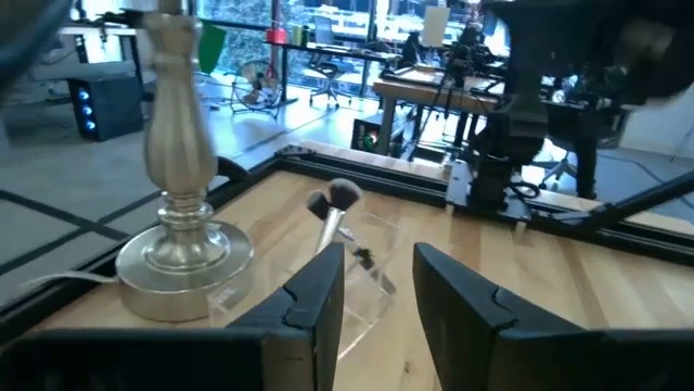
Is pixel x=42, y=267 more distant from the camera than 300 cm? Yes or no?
No.
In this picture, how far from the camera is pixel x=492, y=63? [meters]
1.705 m.
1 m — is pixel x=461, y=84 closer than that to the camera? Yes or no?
No.
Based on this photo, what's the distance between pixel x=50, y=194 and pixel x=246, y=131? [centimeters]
171.0 cm.
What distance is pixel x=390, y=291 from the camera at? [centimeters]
37.3 cm.
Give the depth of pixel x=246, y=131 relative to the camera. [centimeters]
348.3 cm.
